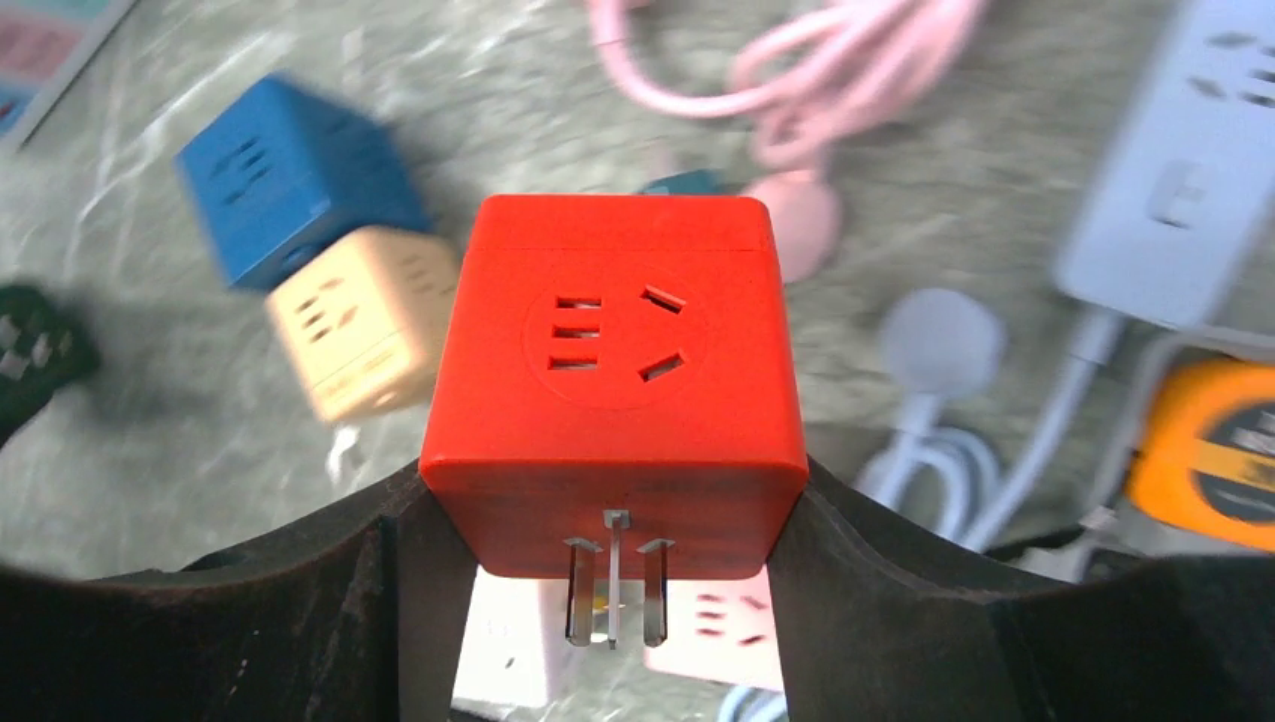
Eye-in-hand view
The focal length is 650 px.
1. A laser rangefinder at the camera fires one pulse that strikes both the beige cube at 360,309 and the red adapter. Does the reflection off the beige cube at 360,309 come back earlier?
No.
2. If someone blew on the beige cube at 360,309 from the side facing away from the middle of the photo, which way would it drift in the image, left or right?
Right.
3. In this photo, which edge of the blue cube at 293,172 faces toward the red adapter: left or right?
Right.
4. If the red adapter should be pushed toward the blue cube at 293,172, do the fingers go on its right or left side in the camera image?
Right.
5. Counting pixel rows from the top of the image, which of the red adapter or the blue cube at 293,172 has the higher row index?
The red adapter.
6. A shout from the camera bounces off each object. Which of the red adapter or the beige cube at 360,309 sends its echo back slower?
The beige cube.
